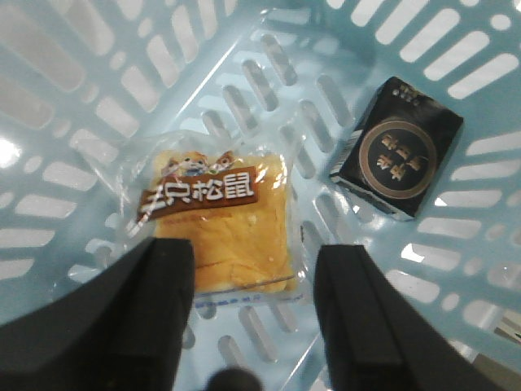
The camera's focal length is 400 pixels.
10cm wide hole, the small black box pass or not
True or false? true
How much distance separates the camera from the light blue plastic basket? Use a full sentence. The light blue plastic basket is at a depth of 15.7cm.
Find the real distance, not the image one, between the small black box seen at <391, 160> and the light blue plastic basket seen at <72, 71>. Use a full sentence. The distance from the small black box seen at <391, 160> to the light blue plastic basket seen at <72, 71> is 17.9cm.
